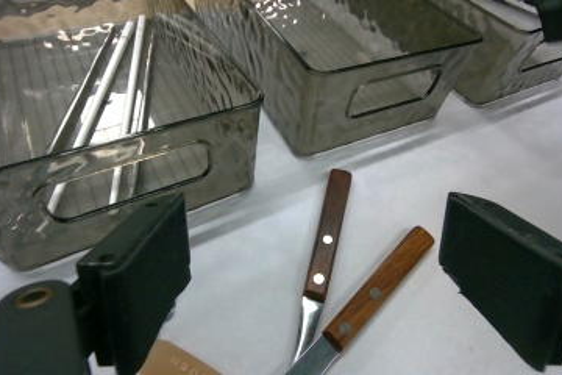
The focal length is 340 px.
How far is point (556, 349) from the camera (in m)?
0.07
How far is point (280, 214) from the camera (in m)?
0.23
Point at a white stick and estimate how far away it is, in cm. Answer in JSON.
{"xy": [108, 75], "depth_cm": 29.5}
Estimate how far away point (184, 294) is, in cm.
18.9
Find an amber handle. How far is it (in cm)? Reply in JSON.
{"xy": [345, 327], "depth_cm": 17.7}
